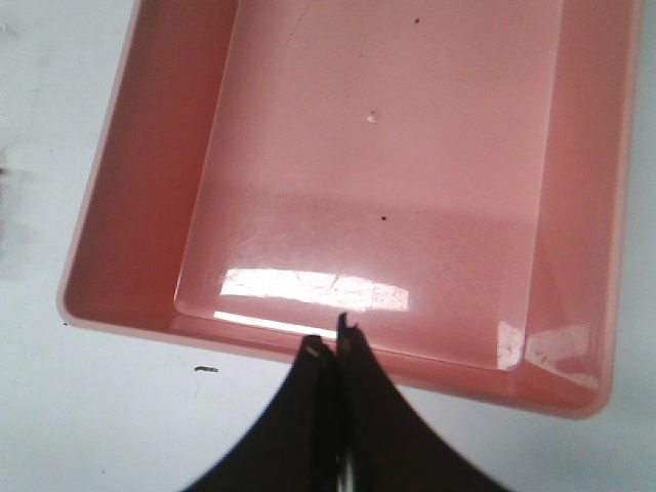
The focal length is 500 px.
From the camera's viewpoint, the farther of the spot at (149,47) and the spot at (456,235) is the spot at (456,235).
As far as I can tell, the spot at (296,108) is thirty-four centimetres from the camera.
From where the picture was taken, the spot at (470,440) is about twenty-nine centimetres away.
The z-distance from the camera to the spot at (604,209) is twenty-two centimetres.
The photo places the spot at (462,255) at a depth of thirty-one centimetres.
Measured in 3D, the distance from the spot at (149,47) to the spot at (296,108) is eleven centimetres.
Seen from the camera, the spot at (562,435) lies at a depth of twenty-nine centimetres.
